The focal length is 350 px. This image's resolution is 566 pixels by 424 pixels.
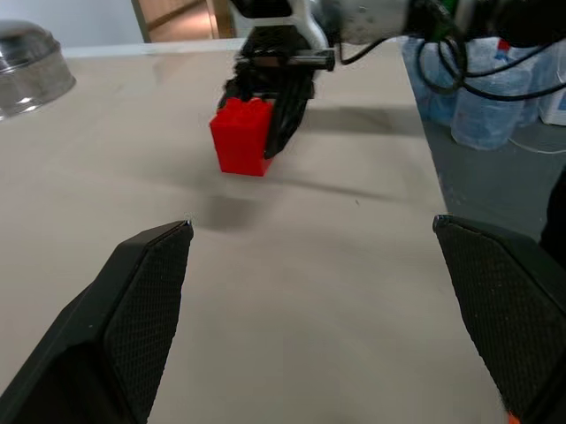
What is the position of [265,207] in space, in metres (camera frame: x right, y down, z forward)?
(-0.013, -0.005, 0.267)

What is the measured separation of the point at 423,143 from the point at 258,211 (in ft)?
0.567

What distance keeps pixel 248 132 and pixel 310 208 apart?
7.4cm

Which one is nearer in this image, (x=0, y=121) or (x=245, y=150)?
(x=245, y=150)

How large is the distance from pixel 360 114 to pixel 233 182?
0.560 feet

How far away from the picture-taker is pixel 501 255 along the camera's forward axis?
71 mm

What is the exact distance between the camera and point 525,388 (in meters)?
0.063

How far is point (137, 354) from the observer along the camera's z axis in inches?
2.54

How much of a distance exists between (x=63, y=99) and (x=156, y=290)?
1.874 feet

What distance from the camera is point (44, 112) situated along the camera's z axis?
48.5 cm

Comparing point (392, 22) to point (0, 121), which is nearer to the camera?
point (392, 22)

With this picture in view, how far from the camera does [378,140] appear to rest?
1.091ft

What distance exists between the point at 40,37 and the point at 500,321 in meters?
0.655

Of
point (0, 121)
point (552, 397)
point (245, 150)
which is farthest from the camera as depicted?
point (0, 121)

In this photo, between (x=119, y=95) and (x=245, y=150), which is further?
(x=119, y=95)

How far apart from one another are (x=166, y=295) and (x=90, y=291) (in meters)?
0.018

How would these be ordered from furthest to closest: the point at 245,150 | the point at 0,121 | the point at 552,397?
the point at 0,121 > the point at 245,150 > the point at 552,397

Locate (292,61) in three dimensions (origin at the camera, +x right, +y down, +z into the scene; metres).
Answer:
(0.007, -0.110, 0.252)

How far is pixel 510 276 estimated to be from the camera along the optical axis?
0.225 feet

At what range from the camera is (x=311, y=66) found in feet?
0.833

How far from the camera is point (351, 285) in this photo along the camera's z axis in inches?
8.01

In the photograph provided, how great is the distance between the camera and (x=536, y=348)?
0.201 feet

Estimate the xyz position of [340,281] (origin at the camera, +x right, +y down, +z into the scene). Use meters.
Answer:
(0.034, 0.041, 0.207)
